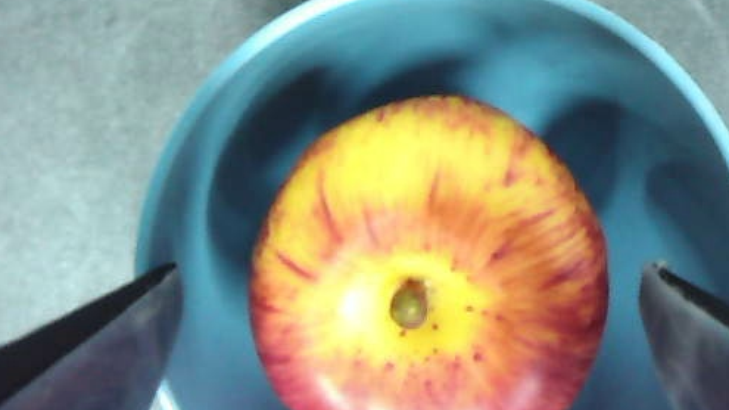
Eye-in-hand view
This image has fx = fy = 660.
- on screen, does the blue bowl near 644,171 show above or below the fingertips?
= above
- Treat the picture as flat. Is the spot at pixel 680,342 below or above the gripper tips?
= below
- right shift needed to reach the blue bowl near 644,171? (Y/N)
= Y
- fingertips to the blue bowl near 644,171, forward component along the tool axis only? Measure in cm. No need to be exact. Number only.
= 3
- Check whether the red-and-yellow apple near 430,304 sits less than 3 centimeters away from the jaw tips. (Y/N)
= Y
